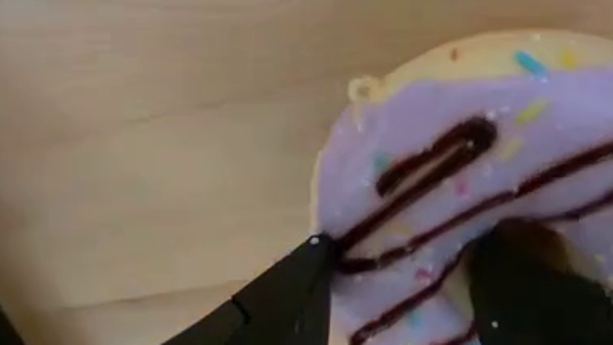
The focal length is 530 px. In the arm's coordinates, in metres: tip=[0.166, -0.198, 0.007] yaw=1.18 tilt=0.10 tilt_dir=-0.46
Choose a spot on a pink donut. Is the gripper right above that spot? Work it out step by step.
Pink donut: pixel (527, 231)
Going straight down, the gripper lands at: (385, 255)
Offset right in the picture ≈ 0.024 m
Offset up in the picture ≈ 0.013 m
Picture right, in the arm's axes = (cos(yaw), sin(yaw)) = (cos(1.18), sin(1.18)) = (0.381, 0.925)
Picture up, in the arm's axes = (-sin(yaw), cos(yaw)) = (-0.925, 0.381)
Move = offset right × picture right + offset up × picture up = 0.024 × (0.381, 0.925) + 0.013 × (-0.925, 0.381) = (-0.003, 0.027) m
New position = tip + move = (0.166, -0.198) + (-0.003, 0.027) = (0.163, -0.171) m
Distance to move = √((-0.003)² + 0.027²) = 0.027 m
Lined up (within 0.02 m)? 0.027 ≥ 0.02, so no
